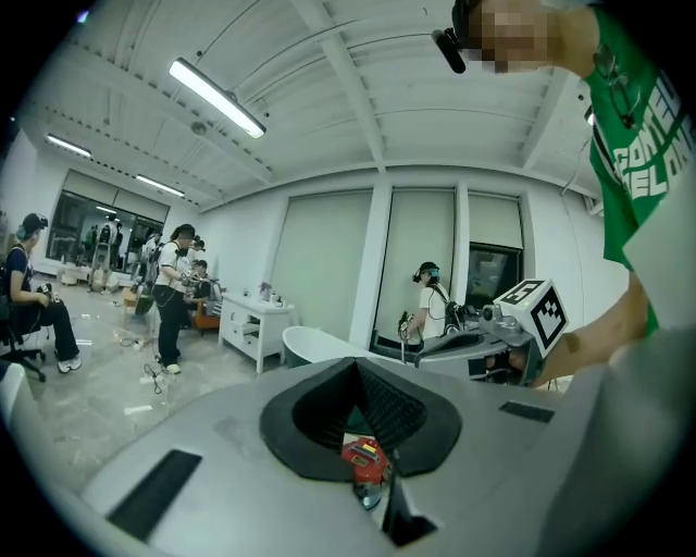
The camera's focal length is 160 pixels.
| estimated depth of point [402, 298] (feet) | 5.9 |
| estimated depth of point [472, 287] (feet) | 5.3 |
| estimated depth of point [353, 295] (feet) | 6.5 |
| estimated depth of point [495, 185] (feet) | 4.6 |
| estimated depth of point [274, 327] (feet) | 5.8 |
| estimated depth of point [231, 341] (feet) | 5.8 |
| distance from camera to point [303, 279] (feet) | 7.4 |
